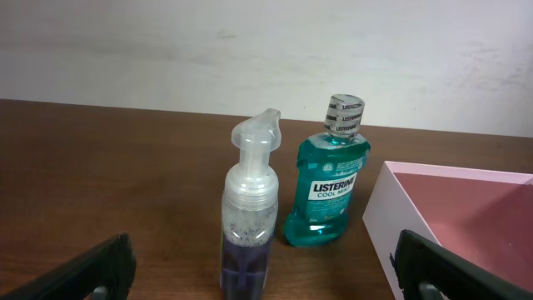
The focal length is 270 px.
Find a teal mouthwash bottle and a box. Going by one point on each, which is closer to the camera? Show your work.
Teal mouthwash bottle: at (334, 150), depth ≈ 24.7 cm
Box: at (465, 207), depth ≈ 35.2 cm
Compare the depths: 24.7 < 35.2
Closer: teal mouthwash bottle
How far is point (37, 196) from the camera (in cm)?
34.2
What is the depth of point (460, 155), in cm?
56.2
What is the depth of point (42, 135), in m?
0.467
